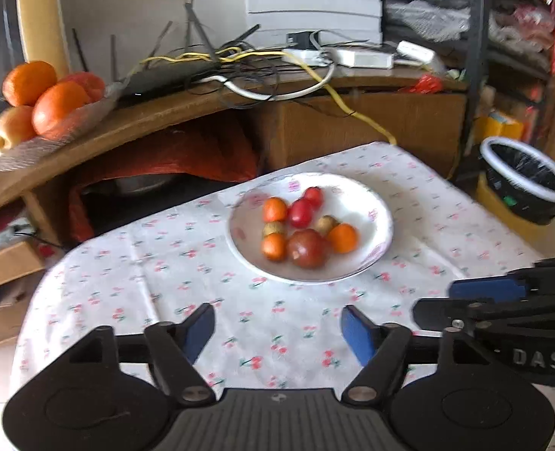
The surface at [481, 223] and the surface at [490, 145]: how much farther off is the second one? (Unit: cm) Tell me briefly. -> The surface at [490, 145] is 21 cm farther back.
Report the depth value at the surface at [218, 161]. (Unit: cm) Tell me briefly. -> Estimated at 50 cm.
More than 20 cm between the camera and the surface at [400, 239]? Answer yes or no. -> Yes
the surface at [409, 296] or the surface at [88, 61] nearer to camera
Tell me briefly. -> The surface at [409, 296], by the look of it.
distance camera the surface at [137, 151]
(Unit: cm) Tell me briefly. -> 43 cm or so.
